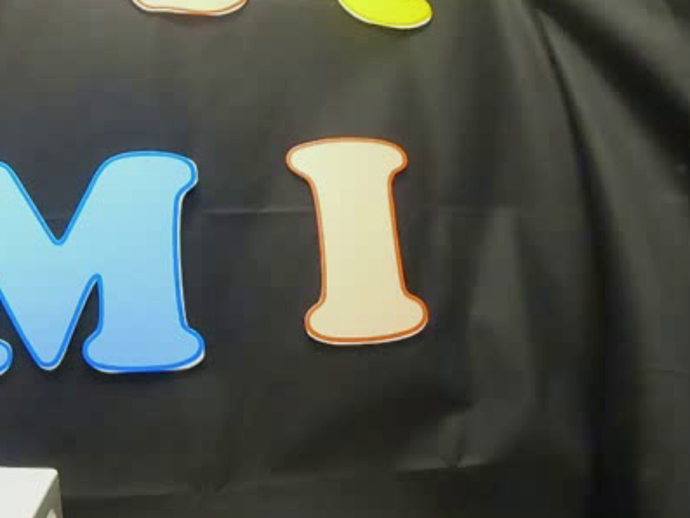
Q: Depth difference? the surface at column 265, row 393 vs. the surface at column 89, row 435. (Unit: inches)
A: 3.3
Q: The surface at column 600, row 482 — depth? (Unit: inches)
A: 26.5
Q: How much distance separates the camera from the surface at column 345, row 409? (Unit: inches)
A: 25.9
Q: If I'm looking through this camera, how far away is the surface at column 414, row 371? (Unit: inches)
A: 27.4
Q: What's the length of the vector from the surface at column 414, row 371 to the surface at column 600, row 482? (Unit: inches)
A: 13.4
